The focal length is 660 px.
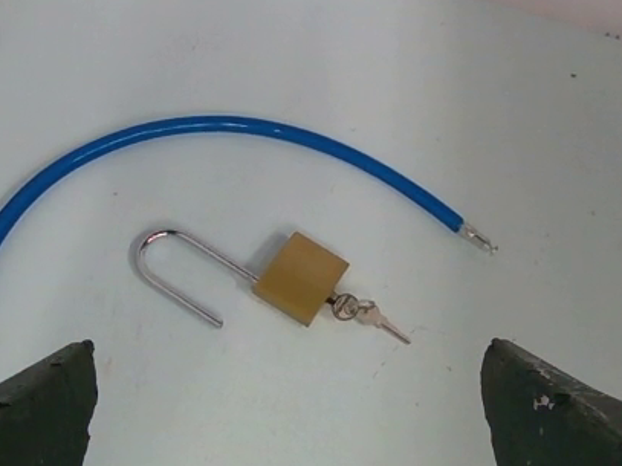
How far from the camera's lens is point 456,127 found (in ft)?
1.897

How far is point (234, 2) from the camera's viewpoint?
0.599m

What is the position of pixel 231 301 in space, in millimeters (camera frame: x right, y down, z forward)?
(-54, 46, 437)

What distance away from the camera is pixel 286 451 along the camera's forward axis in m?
0.392

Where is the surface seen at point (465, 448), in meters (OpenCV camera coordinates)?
(0.100, 0.140, 0.420)

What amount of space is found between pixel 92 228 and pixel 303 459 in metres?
0.207

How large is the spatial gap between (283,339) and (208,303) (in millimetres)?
55

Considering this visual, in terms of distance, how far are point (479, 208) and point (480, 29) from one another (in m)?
0.223

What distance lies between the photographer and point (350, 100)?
56.7cm

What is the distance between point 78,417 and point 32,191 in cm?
34.1

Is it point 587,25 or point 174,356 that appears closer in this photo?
point 174,356

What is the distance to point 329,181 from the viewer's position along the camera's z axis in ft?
1.682

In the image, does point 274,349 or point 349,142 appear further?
point 349,142

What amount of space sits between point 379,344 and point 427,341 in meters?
0.035

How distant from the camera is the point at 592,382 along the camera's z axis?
18.48 inches

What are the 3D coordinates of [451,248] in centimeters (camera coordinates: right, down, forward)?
(10.7, 1.2, 50.5)

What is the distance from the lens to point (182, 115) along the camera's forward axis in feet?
1.686

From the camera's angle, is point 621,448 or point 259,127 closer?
point 621,448

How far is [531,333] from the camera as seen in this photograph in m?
0.480

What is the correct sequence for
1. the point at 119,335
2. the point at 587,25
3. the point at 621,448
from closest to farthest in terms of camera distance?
1. the point at 621,448
2. the point at 119,335
3. the point at 587,25

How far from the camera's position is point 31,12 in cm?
53.5

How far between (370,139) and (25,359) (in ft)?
1.025

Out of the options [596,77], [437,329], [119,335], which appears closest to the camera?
[119,335]
